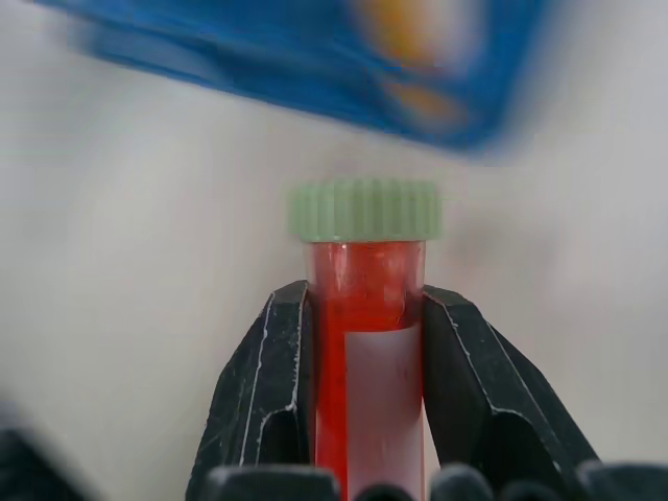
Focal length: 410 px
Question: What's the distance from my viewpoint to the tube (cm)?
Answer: 8.3

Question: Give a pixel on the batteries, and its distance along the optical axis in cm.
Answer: not in view

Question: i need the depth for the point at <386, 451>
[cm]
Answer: 8.5

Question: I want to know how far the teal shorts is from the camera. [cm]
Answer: not in view

